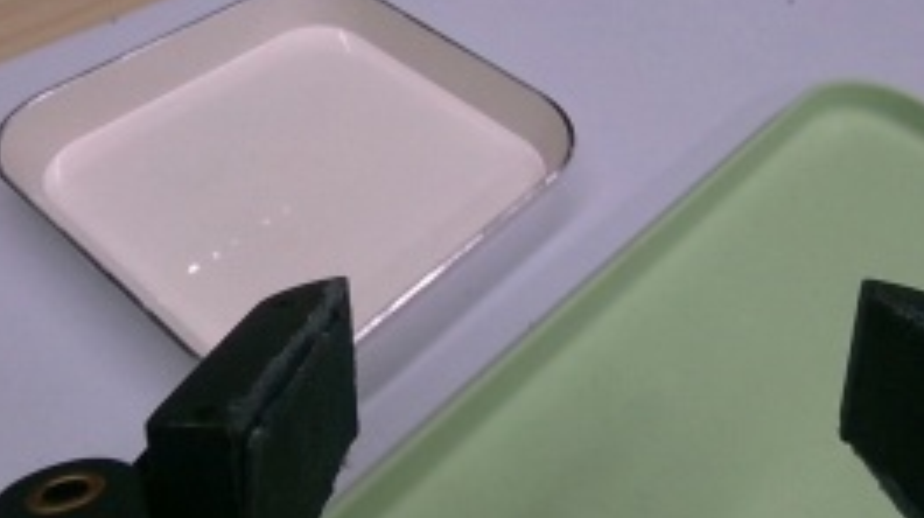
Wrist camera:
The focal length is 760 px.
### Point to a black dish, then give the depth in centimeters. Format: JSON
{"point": null, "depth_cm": null}

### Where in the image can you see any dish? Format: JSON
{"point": [281, 152]}

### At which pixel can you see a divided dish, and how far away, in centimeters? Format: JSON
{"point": null, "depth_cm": null}

